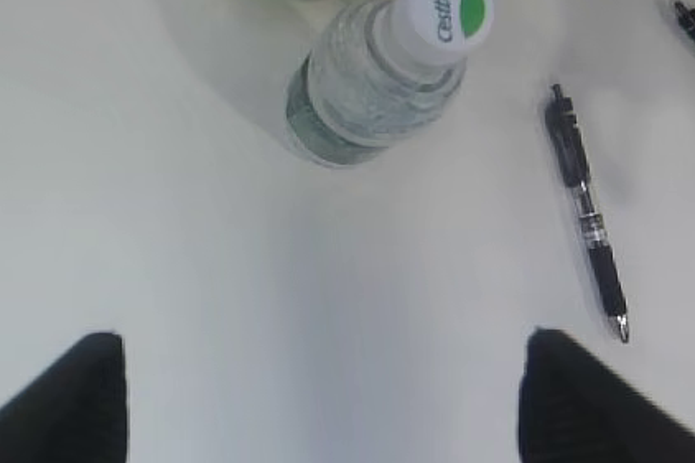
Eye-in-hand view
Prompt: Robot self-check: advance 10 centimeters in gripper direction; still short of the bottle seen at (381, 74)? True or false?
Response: True.

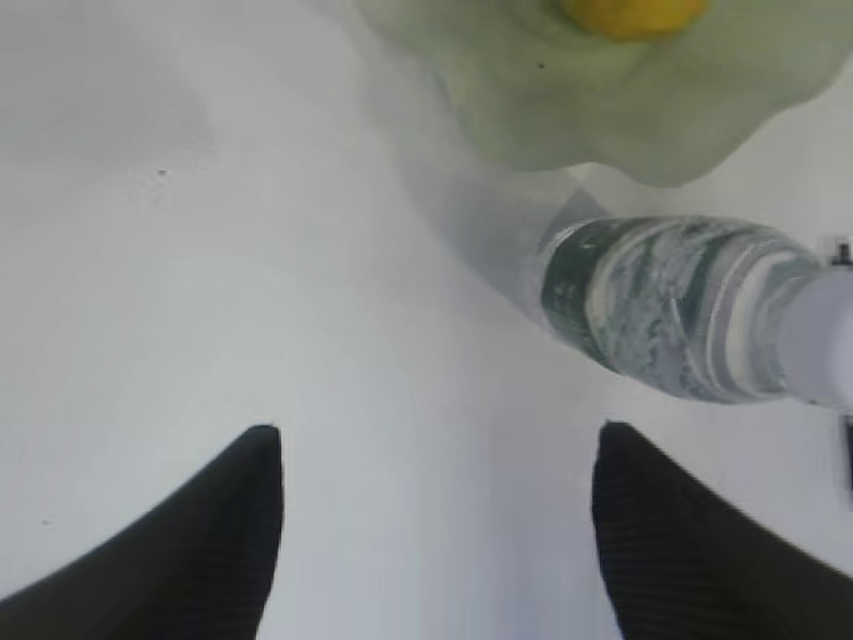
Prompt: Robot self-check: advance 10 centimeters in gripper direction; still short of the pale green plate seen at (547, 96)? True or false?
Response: True.

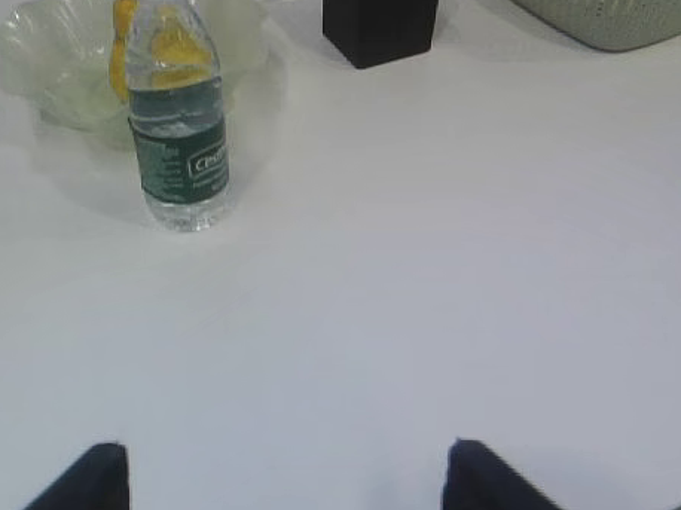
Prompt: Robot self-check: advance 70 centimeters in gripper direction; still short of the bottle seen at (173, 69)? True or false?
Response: False.

